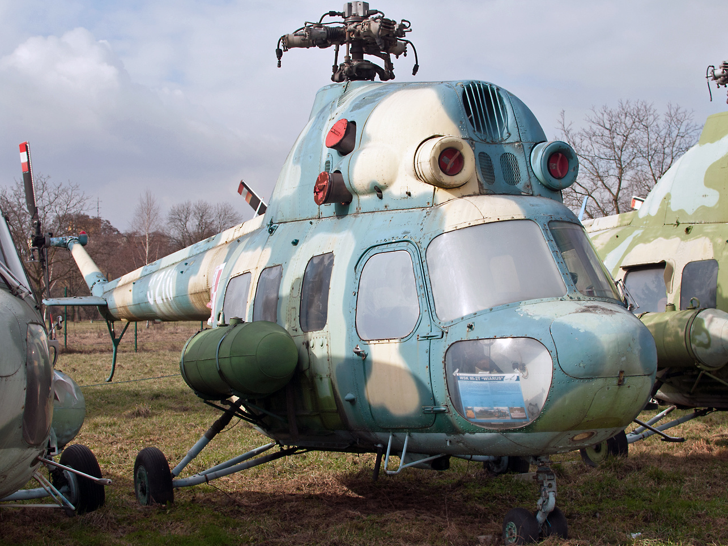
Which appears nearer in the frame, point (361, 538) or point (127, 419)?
point (361, 538)

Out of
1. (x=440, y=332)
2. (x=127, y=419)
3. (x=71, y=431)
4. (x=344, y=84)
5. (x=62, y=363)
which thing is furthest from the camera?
(x=62, y=363)

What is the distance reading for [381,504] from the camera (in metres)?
7.01

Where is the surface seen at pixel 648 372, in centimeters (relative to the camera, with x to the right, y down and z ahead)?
(202, 70, 500)

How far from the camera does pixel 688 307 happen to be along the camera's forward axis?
852 cm

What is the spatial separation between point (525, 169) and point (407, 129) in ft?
3.58

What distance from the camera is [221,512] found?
668cm

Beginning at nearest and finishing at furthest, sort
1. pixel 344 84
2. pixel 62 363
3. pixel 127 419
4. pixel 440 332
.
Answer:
pixel 440 332 → pixel 344 84 → pixel 127 419 → pixel 62 363

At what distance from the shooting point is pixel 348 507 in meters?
6.86

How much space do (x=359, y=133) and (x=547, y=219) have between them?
6.41 feet

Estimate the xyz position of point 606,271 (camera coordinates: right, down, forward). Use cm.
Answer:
(202, -1, 588)

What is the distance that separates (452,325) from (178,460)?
5080 mm

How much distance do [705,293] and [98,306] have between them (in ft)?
31.2

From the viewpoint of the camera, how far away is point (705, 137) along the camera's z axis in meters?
9.46

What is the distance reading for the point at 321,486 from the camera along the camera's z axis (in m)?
7.76

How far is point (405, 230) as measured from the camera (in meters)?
5.84

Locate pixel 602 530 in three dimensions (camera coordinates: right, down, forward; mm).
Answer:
(1986, 2148, 5866)

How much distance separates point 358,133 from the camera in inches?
258

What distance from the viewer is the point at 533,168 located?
6.17m

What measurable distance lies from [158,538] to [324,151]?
381 cm

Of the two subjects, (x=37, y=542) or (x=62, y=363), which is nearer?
(x=37, y=542)

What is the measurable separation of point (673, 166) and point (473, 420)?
627cm

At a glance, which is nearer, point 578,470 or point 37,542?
point 37,542
